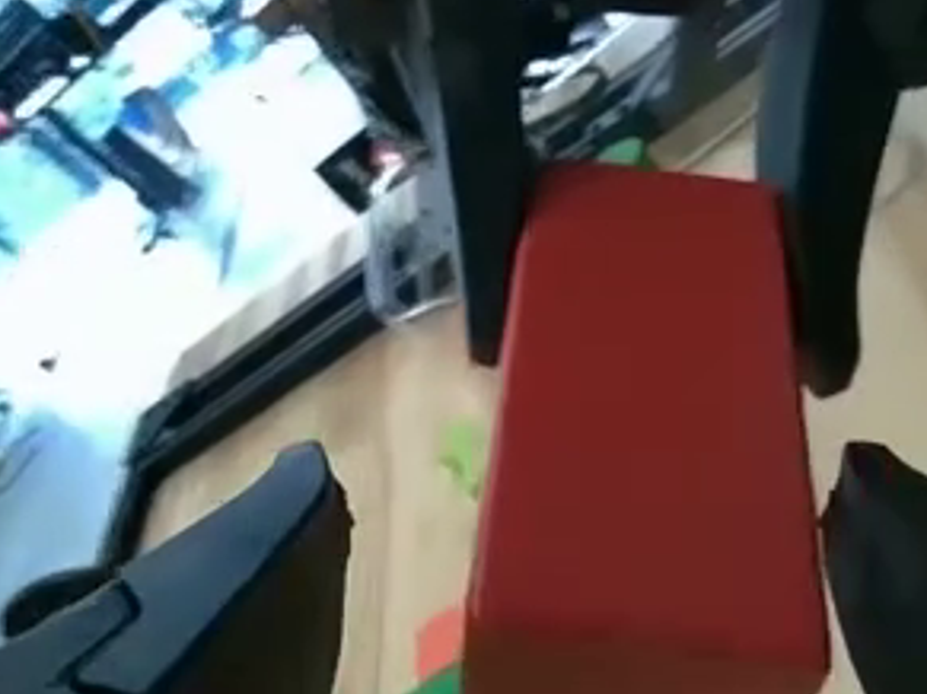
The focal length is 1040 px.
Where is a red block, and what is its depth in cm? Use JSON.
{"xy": [645, 603], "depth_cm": 8.4}
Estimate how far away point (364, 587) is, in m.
0.542
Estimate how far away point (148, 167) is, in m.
4.199
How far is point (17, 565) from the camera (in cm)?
315.2
